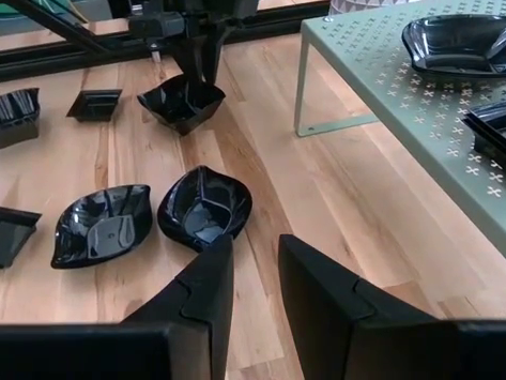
If the picture stays fixed, which way must the frame move to put the wavy black plate located at [105, 223] in the centre, right or left?

left

If you covered the right half of this photo with your hand, would most of the wavy black plate located at [105, 223] still be visible?

yes

